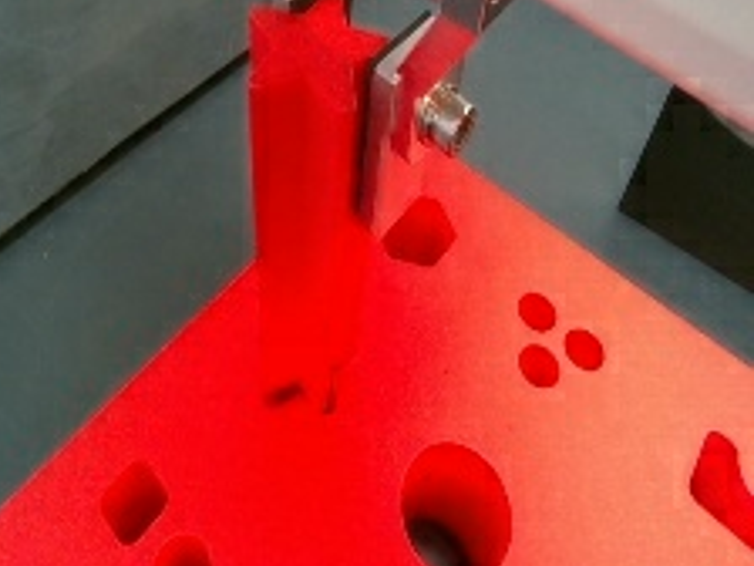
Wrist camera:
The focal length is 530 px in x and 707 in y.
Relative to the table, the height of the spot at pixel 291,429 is 50 millimeters.
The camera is 217 millimeters above the table.
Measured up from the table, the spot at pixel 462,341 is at 51 millimeters.
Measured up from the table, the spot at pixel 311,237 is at 120 millimeters.
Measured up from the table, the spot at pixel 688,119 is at 56 millimeters.
